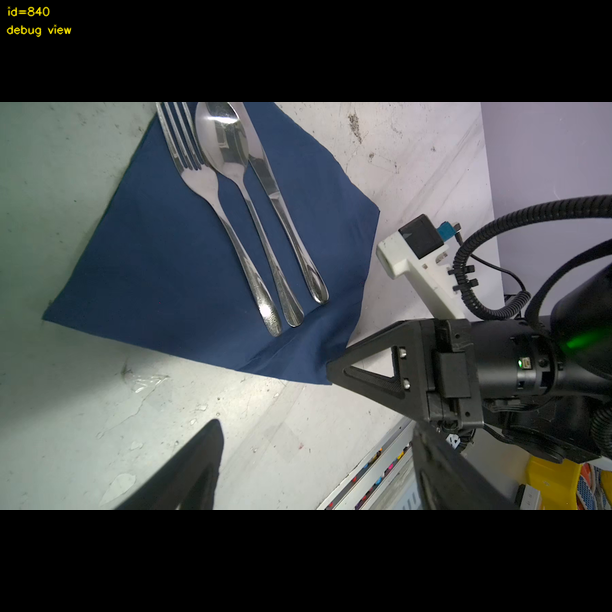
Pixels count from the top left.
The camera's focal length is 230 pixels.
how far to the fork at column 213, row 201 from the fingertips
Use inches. 6.3 in
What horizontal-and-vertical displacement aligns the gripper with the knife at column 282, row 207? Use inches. 1.2 in left; 2.7 in up
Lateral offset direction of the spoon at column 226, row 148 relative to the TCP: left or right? Left
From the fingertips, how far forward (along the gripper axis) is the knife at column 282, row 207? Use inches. 5.9 in
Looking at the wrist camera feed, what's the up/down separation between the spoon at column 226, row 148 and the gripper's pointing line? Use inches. 4.2 in up
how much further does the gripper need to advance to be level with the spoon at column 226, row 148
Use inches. 5.4 in
